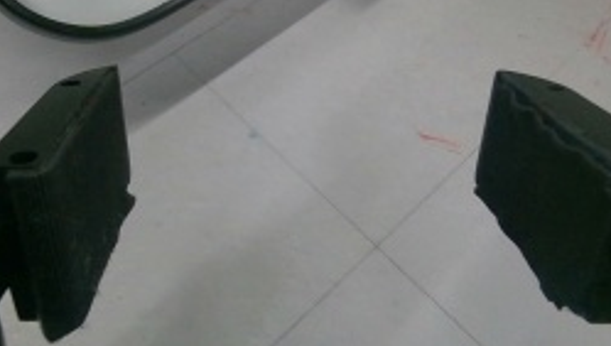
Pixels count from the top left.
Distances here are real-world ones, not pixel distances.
How far is pixel 114,173 located from pixel 293,104? -> My estimate is 8.2 centimetres.
Can you tell how far pixel 226,219 is from the camera? -> I'd estimate 14.9 centimetres.
Which one is farther, camera-wise: pixel 114,173 or pixel 209,79? -> The more distant is pixel 209,79.
Using depth, how far is pixel 138,268 from pixel 150,170? -> Around 3.0 centimetres.
What's the camera's distance to pixel 256,195? -> It's about 15.4 centimetres away.
